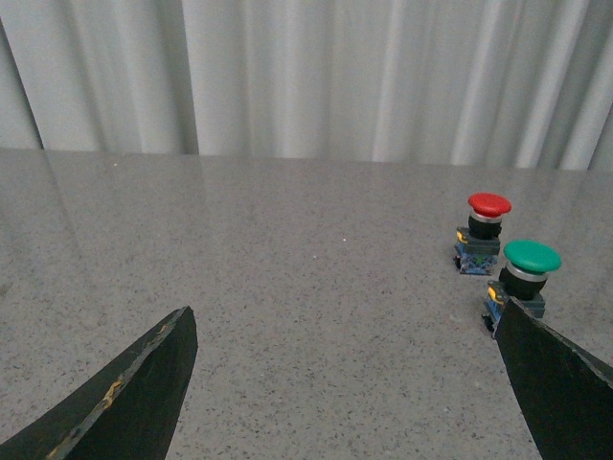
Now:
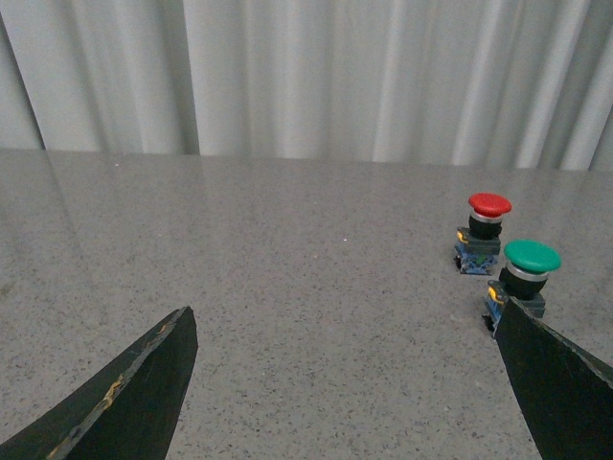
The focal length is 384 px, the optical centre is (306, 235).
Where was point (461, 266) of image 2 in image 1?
[460, 266]
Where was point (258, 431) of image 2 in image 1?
[257, 432]
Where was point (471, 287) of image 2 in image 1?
[471, 287]
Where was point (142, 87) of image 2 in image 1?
[141, 87]
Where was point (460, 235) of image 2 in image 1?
[459, 235]
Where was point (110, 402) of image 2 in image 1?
on the gripper
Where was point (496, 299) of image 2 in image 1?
[496, 299]
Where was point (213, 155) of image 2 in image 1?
[212, 155]
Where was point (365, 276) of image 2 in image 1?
[364, 276]
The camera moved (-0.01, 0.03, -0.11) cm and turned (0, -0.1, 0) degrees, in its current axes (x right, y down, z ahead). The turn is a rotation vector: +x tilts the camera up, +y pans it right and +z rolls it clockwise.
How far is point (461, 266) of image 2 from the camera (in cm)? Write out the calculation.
Same point in image 1: (460, 266)
Lens distortion: small
Without the rotation = (460, 266) rotated by (0, 0.1, 0) degrees = (461, 266)
Shift in x = 461 - 461 = 0 px, too small to triangulate
Depth ≈ 38.5 cm
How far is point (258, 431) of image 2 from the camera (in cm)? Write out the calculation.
Same point in image 1: (257, 432)
Lens distortion: small
Without the rotation = (257, 432) rotated by (0, 0.1, 0) degrees = (258, 432)
Shift in y = 432 - 431 = 1 px, too small to triangulate
Depth ≈ 23.2 cm
